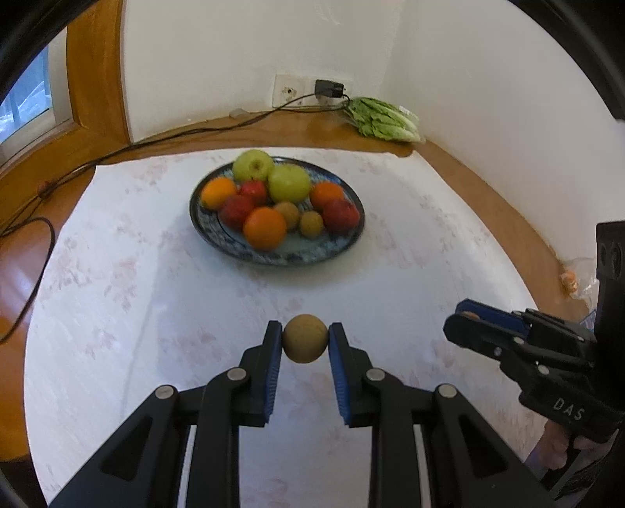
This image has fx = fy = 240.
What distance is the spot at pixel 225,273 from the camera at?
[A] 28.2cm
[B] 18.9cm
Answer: [B]
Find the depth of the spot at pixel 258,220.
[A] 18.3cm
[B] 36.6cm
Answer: [A]
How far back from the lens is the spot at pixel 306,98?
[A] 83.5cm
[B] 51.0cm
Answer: [B]
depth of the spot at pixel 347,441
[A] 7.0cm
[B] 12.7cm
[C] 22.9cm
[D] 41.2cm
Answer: [B]
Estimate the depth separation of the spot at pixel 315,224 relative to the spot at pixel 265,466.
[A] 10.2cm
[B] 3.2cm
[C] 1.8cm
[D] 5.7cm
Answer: [A]
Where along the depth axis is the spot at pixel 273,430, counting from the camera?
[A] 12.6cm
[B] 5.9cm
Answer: [A]
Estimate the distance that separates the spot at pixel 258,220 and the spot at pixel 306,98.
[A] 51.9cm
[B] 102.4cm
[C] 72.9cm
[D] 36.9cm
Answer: [A]
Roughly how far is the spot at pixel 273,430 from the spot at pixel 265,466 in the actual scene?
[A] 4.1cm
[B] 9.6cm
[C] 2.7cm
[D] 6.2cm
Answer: [C]
